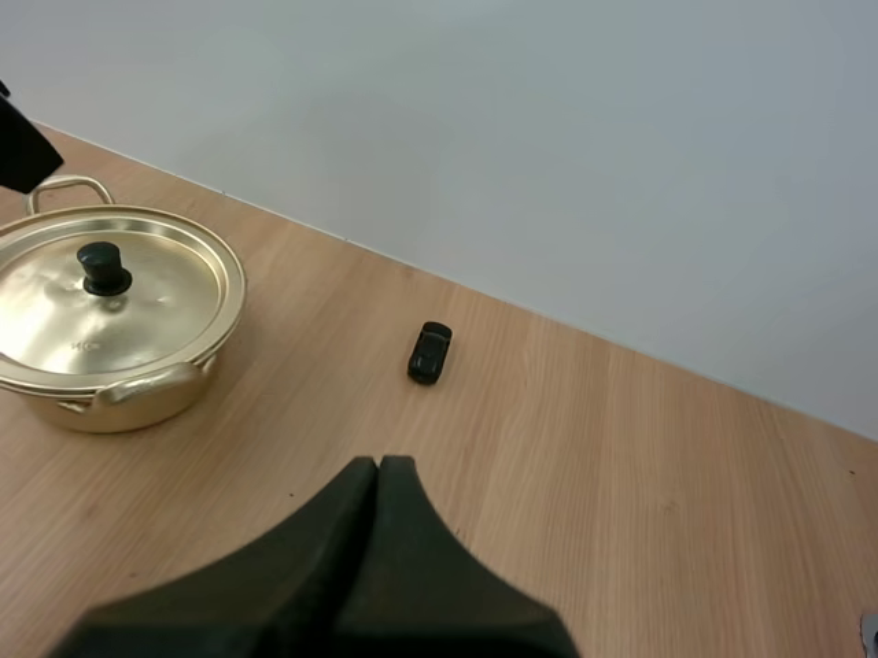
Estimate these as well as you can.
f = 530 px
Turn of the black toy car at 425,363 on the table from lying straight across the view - 76 degrees
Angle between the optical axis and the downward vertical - 46 degrees
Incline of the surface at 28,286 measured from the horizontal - 9 degrees
